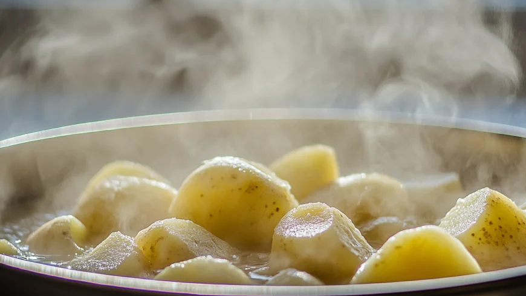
- Which one's nearer, the potato surface at (234, 201) or the peeled potato chunk at (417, 257)?
- The peeled potato chunk.
- Tell me the distance from the viewpoint to the spot at (314, 293). A rough figure will do.
- Approx. 344 millimeters.
- What's the camera's distance to the spot at (146, 263)? A rough figure will do.
- Approx. 448 millimeters.
- Estimate depth: the spot at (89, 150). A rough figure will do.
- Approx. 622 millimeters.
- Estimate the distance between the camera and the spot at (72, 278). A rough figure will do.
- Approx. 354 millimeters.
- Kindly provide the distance between the peeled potato chunk at (417, 257) and the potato surface at (234, 201). A rough figure will do.
- Approx. 122 millimeters.
- Find the real distance, not the image one, between the spot at (89, 150) and the spot at (72, 278). A rough figure will do.
- Approx. 277 millimeters.
